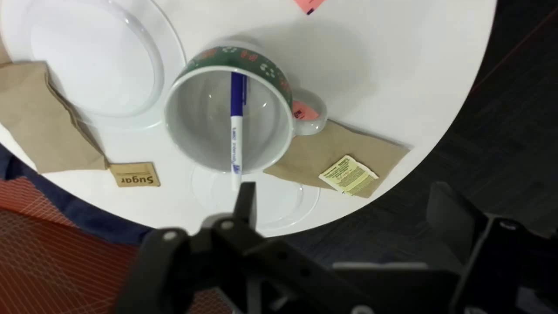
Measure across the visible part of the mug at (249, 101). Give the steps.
Physical size ≈ 12.5 cm
Edge pixels: (195, 163), (279, 67)
Size in pixels = √((279 − 195)² + (163 − 67)²) = 128 px
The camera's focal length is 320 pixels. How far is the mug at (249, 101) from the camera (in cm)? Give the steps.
Distance = focal length × physical size / size in pixels = 320 × 12.5 / 128 = 31.2 cm
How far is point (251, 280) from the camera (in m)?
0.10
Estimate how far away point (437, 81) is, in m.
0.36
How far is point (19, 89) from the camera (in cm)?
36.2
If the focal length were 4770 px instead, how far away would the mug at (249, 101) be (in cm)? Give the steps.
Distance = focal length × physical size / size in pixels = 4770 × 12.5 / 128 = 465.8 cm
